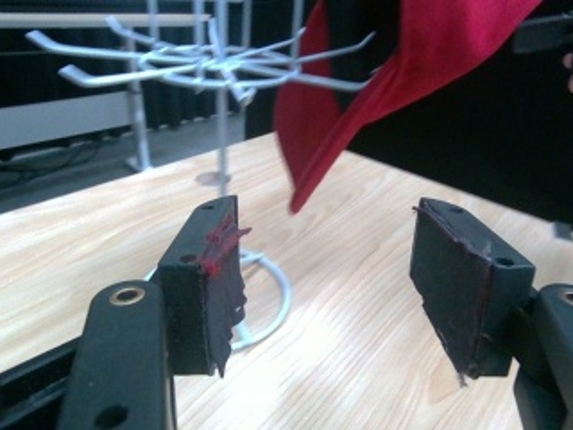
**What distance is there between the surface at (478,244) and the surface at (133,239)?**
40.3 cm.

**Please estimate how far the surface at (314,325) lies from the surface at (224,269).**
26.5 cm.

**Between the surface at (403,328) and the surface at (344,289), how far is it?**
6.7 cm.

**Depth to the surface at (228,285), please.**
8.9 cm.

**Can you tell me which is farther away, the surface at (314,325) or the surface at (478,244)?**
The surface at (314,325).

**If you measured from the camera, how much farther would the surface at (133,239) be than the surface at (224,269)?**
34.1 cm.

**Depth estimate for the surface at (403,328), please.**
33.7 cm.

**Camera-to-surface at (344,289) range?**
37.8 cm.

